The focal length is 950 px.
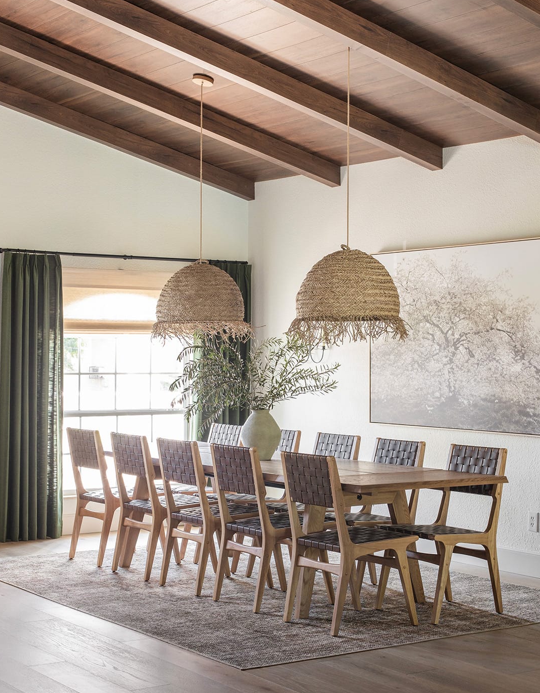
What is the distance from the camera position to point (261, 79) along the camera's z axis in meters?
5.99

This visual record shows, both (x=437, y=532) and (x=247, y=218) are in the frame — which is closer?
(x=437, y=532)

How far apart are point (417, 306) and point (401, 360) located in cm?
44

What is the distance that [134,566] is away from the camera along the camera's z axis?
21.2ft

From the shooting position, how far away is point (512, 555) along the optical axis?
6.39 m

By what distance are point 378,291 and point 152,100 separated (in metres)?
2.69

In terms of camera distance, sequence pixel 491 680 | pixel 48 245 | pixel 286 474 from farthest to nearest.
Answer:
pixel 48 245
pixel 286 474
pixel 491 680

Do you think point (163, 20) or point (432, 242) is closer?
point (163, 20)

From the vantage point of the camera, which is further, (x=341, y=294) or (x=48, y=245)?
(x=48, y=245)

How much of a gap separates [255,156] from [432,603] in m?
4.07

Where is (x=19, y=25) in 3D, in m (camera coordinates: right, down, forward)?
(-1.65, -2.11, 6.24)

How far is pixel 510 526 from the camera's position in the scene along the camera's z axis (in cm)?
644

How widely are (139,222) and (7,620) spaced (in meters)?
4.09

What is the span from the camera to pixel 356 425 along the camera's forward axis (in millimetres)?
7606

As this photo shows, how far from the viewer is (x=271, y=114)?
6.96 metres

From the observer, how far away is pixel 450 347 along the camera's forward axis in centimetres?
678

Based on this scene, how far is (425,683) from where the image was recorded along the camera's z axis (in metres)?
4.01

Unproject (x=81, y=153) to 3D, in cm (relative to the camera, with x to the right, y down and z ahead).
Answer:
(-157, -161, 791)

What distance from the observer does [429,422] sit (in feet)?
22.8

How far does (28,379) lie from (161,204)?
1.96m

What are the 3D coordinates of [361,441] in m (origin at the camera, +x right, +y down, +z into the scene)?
(0.73, 0.76, 7.55)

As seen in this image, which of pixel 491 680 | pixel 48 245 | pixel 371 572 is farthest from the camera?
pixel 48 245

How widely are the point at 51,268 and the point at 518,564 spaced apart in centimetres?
420
